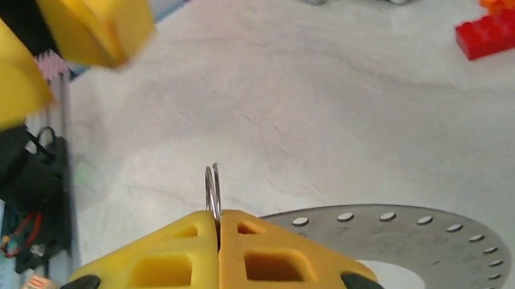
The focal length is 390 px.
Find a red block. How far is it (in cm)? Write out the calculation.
Pixel: (488, 35)
Opposite edges: (491, 15), (502, 50)
Span in pixels = sqrt((502 - 491)**2 + (50 - 15)**2) = 37 px
Actual span ~ 3.4 cm
Distance = focal length * actual span / span in pixels = 390 * 3.4 / 37 = 35.8 cm
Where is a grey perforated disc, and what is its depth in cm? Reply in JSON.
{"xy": [462, 261], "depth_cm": 14.5}
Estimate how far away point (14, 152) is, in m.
0.43
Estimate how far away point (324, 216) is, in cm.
11.5
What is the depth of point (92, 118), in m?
0.59
